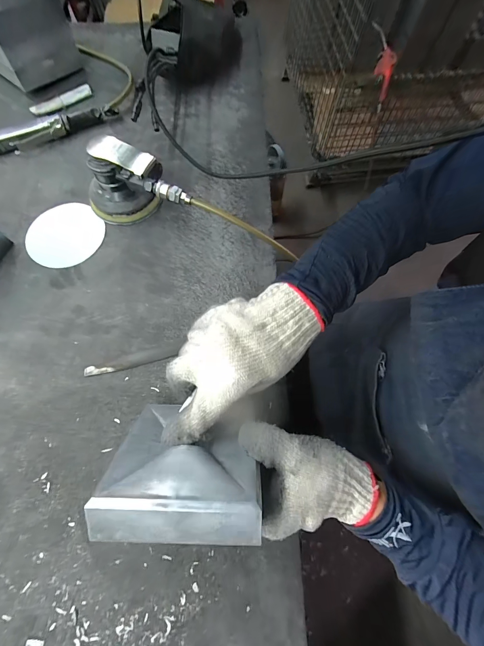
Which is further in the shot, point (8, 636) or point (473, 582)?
point (8, 636)

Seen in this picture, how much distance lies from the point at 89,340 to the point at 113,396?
84 mm

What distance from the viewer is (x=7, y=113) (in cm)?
54.8

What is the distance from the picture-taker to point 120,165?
1.221 ft

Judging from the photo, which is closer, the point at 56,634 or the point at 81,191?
the point at 56,634

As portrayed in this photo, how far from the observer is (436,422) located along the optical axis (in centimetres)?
23.5

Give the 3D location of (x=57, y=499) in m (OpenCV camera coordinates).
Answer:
(-0.206, 0.197, 0.316)

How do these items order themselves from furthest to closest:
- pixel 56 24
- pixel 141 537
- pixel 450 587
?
pixel 56 24 > pixel 450 587 > pixel 141 537

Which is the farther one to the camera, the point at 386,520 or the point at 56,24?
the point at 56,24

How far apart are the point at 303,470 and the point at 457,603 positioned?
0.544ft

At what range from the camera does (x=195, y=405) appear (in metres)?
0.249

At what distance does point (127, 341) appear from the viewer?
37.5cm

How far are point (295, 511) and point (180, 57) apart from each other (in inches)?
27.96

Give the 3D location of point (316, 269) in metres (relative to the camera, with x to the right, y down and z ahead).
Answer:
(0.078, -0.056, 0.295)

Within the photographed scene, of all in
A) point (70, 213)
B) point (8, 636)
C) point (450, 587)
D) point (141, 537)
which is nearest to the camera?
point (141, 537)

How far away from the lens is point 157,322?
386 millimetres

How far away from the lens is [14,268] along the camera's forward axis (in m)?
0.419

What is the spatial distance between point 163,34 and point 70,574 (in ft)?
2.610

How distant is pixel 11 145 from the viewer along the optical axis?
48.3 cm

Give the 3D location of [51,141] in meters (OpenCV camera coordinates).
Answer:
(-0.333, -0.317, 0.495)

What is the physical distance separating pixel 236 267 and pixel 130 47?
64.2 cm

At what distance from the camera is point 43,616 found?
283mm

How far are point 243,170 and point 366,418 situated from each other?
44.2cm
